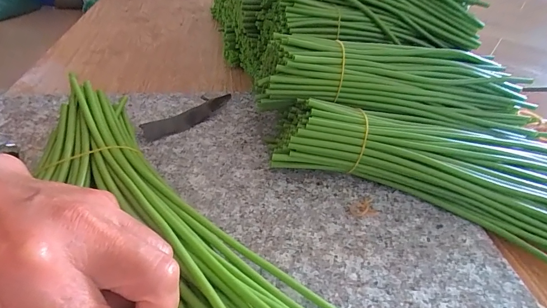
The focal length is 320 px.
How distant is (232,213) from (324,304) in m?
0.096

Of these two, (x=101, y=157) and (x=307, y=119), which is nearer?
(x=101, y=157)

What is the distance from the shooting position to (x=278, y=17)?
0.334 meters

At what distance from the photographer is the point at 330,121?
26.2 centimetres

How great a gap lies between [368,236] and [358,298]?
5.1 centimetres

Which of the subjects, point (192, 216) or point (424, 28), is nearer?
point (192, 216)

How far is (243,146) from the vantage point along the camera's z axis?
0.319 meters

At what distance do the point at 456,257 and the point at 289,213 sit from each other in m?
0.123

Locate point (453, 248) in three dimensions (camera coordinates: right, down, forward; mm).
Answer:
(131, 69, 236)

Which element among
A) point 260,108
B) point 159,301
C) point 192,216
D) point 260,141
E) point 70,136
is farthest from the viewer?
point 260,108

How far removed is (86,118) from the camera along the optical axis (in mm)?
247

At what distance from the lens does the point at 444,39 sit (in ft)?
1.262

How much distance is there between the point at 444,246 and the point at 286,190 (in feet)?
0.412

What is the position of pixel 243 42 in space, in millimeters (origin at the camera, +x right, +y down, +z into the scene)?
(-39, -145, 423)

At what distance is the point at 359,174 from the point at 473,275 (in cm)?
10.8

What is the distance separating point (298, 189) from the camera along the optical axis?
276 millimetres

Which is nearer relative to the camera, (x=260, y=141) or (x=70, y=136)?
(x=70, y=136)

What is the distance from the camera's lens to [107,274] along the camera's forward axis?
144mm

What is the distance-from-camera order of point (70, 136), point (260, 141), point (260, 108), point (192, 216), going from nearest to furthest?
point (192, 216) < point (70, 136) < point (260, 141) < point (260, 108)

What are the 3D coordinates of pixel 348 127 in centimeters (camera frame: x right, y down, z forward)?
(6.1, -2.2, 26.3)

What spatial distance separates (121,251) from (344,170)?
7.37 inches

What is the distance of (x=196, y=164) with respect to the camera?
11.64 inches

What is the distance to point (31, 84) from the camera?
401 mm
